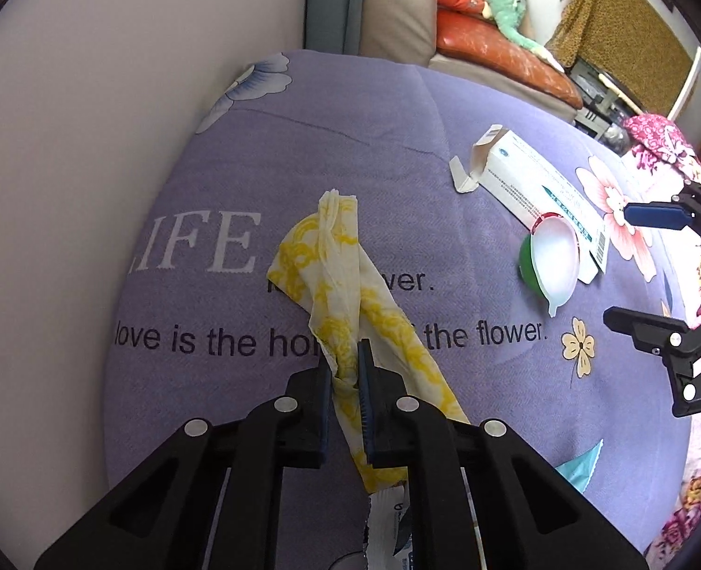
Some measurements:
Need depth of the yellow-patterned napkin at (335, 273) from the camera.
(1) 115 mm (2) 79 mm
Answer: (1)
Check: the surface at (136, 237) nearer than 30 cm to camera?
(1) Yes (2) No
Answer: (1)
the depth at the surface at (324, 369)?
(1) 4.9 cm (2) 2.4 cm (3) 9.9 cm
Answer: (3)
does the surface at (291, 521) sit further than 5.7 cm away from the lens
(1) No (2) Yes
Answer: (2)
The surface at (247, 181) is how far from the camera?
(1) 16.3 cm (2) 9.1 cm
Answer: (1)
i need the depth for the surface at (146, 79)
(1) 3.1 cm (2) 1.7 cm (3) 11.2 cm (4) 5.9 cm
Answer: (3)
